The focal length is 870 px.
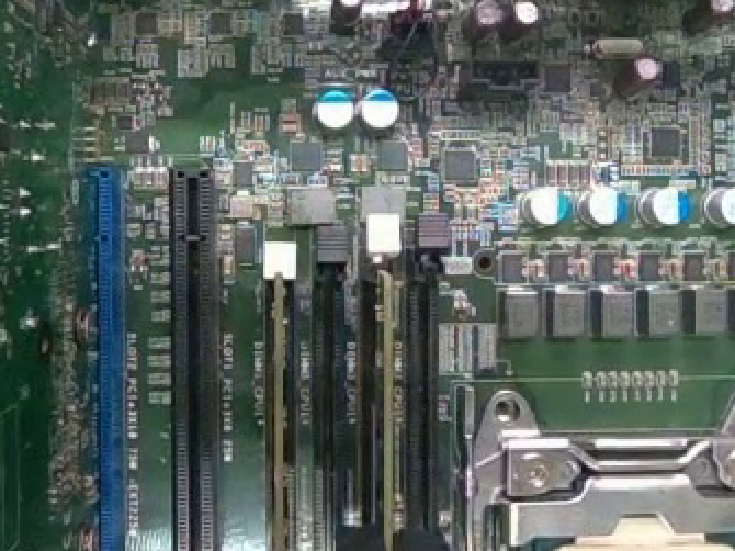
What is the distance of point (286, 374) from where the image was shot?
0.189 m

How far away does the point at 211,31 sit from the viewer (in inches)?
7.29

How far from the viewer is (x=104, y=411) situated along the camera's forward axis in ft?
0.586

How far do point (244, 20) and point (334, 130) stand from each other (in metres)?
0.031

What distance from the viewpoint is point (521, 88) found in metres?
0.189

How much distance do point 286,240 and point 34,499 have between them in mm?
76

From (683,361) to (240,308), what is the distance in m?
0.099

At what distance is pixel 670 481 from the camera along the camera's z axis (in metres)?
0.193

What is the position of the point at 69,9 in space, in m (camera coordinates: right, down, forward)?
(-0.054, -0.048, 0.152)

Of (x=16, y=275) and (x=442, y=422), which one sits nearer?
(x=16, y=275)

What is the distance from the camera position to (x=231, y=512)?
0.191 meters

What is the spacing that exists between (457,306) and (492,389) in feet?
0.065

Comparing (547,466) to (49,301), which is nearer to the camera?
(49,301)

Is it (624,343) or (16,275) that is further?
(624,343)

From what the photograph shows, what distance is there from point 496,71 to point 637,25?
3.7 cm

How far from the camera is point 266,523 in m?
0.187

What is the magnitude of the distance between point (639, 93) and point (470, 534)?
10.4 centimetres

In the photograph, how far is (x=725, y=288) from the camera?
19.5 cm

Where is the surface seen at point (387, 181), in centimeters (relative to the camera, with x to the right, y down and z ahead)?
(0.4, -2.1, 19.0)

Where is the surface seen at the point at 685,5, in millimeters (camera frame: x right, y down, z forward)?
(70, -60, 192)

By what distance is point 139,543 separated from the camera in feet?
0.622
